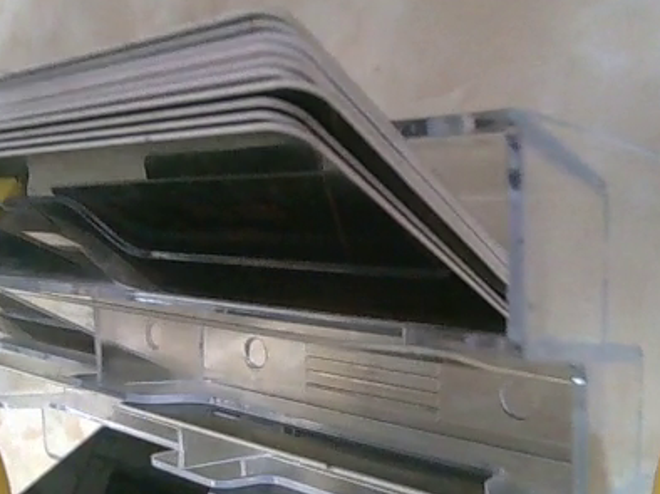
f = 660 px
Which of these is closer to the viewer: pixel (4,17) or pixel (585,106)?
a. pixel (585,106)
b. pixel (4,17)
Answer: a. pixel (585,106)
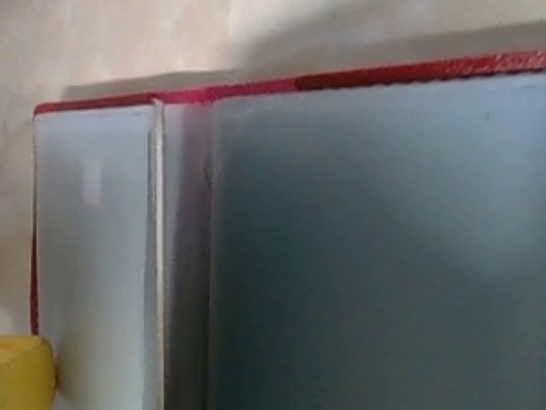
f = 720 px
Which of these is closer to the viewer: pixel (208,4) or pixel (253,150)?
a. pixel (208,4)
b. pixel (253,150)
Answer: b. pixel (253,150)
